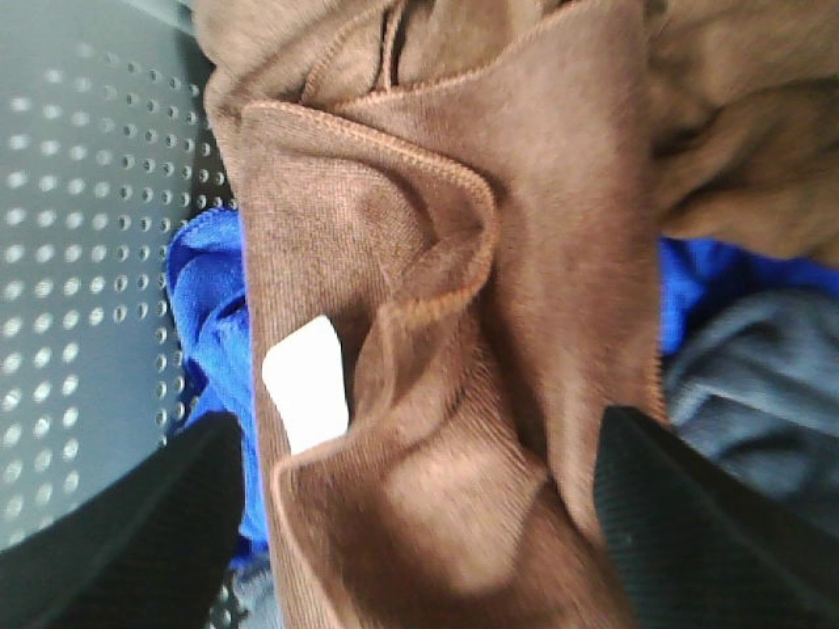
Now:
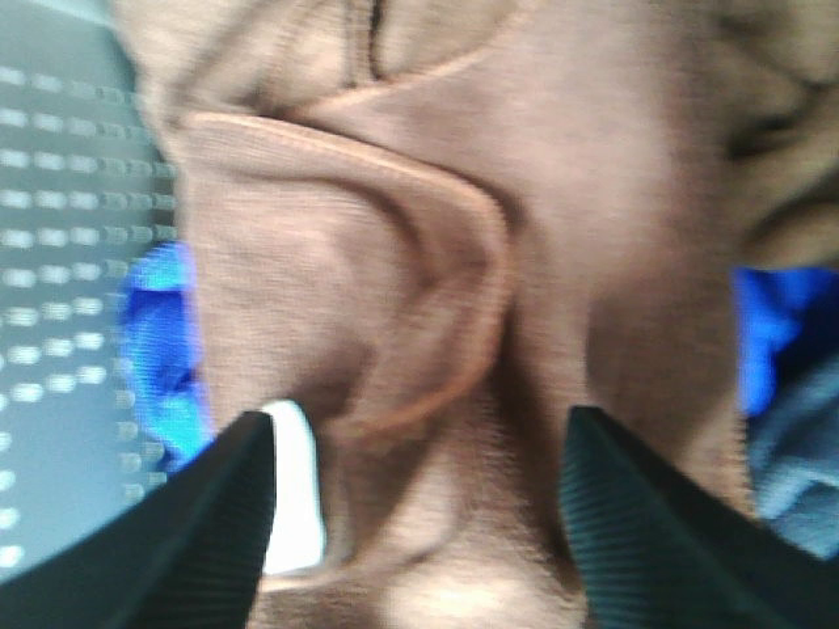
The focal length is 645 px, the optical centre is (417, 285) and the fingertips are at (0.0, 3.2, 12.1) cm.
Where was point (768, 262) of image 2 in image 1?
[682, 232]
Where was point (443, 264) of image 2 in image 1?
[442, 227]
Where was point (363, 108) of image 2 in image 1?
[383, 106]
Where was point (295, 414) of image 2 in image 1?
[328, 326]
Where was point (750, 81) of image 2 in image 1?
[671, 103]
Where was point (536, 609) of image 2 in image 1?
[504, 474]
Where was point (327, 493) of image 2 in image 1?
[349, 385]
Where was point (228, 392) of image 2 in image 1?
[267, 316]
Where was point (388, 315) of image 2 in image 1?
[398, 260]
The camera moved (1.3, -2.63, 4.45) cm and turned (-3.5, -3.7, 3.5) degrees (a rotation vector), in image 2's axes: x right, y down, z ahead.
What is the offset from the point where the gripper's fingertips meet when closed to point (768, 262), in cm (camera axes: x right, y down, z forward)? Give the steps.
Same point in image 1: (682, 232)
Lens distortion: small
Corrected for the turn = (682, 232) rotated by (3.5, 3.7, -3.5) degrees = (729, 172)
Parallax in y = 172 - 262 = -90 px
Pixels from centre = 172 - 285 = -113 px
Depth = (focal length * move down - pixels from centre * move ahead) / parallax = (645 * (-2.63) - (-113) * 4.45) / (-90) = (-1696.35 - (-502.85)) / (-90) = -1193.5 / (-90) = 13.3 cm
Right of the camera = (x - centre x) * depth / focal length = (768 - 417) * 13.3 / 645 = 7.2 cm
Down from the camera = (y - centre y) * depth / focal length = (262 - 285) * 13.3 / 645 = -0.5 cm
Offset = (right, down, depth) - fingertips = (7.2, -0.5, 13.3) - (0.0, 3.2, 12.1) = (7.2, -3.7, 1.2) cm
Between the fingers? no
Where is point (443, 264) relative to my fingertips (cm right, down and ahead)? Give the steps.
Same point in image 1: (442, 227)
Lens distortion: small
Corrected for the turn = (442, 227) rotated by (3.5, 3.7, -3.5) degrees = (479, 184)
Parallax in y = 184 - 264 = -80 px
Pixels from centre = 184 - 285 = -101 px
Depth = (focal length * move down - pixels from centre * move ahead) / parallax = (645 * (-2.63) - (-101) * 4.45) / (-80) = (-1696.35 - (-449.45)) / (-80) = -1246.9 / (-80) = 15.6 cm
Right of the camera = (x - centre x) * depth / focal length = (443 - 417) * 15.6 / 645 = 0.6 cm
Down from the camera = (y - centre y) * depth / focal length = (264 - 285) * 15.6 / 645 = -0.5 cm
Offset = (right, down, depth) - fingertips = (0.6, -0.5, 15.6) - (0.0, 3.2, 12.1) = (0.6, -3.7, 3.5) cm
Between the fingers? no
